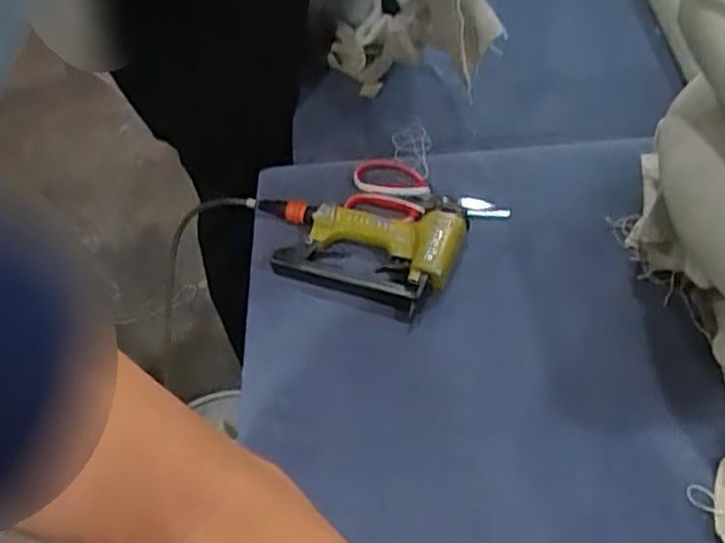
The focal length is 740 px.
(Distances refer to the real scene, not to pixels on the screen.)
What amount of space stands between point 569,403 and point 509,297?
6.29 inches

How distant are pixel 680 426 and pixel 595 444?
0.085 metres

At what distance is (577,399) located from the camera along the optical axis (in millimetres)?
718

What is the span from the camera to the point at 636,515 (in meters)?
0.645

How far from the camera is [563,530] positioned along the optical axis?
2.165 ft

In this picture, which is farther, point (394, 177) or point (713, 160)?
point (394, 177)

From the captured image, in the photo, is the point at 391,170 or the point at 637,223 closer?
the point at 637,223

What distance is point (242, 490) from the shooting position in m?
0.267

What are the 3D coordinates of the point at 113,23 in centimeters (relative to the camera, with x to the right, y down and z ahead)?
(-38.2, -38.2, 115.5)

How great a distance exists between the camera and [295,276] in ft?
2.770

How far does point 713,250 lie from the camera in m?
0.684

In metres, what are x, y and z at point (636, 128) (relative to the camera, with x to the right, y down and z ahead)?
(0.394, -0.206, 1.050)

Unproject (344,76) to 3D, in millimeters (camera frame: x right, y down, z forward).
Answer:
(-27, -298, 1133)

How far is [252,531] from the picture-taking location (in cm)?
25.4

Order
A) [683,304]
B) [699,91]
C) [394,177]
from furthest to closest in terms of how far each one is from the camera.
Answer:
[394,177], [683,304], [699,91]

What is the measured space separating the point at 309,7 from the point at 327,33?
0.281 ft

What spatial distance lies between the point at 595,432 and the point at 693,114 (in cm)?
30.6

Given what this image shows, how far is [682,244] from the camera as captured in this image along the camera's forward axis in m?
0.718

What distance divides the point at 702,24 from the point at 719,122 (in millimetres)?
126

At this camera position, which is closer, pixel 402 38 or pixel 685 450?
pixel 685 450

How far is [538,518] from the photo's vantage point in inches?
26.44

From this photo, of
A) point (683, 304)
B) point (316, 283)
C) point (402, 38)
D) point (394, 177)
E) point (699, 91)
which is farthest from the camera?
point (402, 38)

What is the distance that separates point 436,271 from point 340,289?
110 mm
